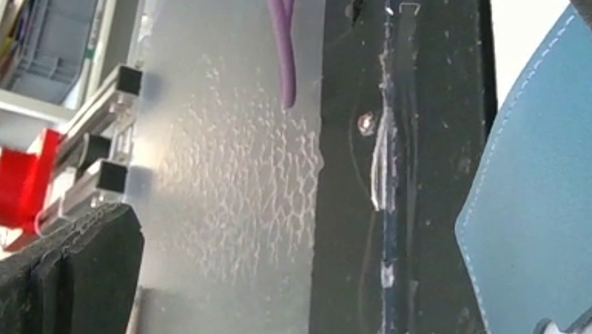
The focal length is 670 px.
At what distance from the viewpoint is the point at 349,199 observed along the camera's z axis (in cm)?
34.5

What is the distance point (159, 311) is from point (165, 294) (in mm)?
14

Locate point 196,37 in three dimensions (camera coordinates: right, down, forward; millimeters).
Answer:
(-93, -122, 633)

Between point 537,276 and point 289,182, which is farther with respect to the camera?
point 289,182

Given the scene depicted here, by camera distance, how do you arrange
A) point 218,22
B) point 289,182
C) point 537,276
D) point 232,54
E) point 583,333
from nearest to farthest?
point 583,333, point 537,276, point 289,182, point 232,54, point 218,22

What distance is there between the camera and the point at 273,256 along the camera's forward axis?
0.403 meters

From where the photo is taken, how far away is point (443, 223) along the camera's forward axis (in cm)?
28.5

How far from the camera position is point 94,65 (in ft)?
6.859

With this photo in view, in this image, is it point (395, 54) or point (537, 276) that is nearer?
point (537, 276)

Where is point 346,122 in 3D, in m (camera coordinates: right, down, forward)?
(0.028, -0.025, 0.367)

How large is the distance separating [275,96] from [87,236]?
1.103 feet

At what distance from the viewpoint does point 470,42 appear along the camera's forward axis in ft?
0.969

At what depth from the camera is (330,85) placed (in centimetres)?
39.1

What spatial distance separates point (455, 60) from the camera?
0.303 metres

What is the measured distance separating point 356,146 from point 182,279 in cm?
22.3

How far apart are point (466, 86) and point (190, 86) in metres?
0.368

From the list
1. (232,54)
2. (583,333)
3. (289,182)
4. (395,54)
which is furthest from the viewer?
(232,54)

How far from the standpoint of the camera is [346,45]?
0.388m

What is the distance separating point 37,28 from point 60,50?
92mm

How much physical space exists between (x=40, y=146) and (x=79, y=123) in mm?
128

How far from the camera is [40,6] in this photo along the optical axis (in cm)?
208.0

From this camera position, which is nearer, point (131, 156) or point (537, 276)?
point (537, 276)

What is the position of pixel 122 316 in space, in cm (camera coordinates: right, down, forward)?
(-3.5, 3.0, 14.1)
